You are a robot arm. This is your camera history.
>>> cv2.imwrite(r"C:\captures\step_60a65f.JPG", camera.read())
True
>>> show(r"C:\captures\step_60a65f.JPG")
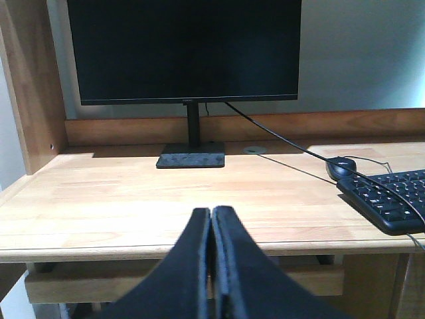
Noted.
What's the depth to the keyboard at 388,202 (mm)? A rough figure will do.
about 573 mm
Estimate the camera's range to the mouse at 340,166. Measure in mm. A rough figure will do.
about 692 mm
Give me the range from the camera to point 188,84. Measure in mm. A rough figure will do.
about 818 mm
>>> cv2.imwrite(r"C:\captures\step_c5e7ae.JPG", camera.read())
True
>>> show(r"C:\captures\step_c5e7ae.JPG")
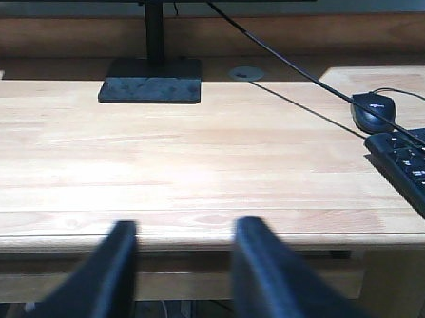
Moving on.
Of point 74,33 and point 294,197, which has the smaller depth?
point 294,197
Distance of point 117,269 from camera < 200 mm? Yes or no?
yes
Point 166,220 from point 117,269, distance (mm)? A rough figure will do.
about 445 mm
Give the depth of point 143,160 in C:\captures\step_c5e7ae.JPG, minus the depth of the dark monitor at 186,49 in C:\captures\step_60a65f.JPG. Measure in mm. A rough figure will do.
-150 mm
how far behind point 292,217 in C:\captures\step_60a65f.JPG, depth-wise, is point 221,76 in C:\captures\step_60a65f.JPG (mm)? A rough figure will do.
about 218 mm
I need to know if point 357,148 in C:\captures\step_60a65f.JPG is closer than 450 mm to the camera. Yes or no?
no
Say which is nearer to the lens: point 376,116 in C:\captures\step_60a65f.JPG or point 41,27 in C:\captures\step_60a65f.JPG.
point 41,27 in C:\captures\step_60a65f.JPG
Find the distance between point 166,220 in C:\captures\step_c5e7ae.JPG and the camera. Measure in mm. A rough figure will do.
about 544 mm
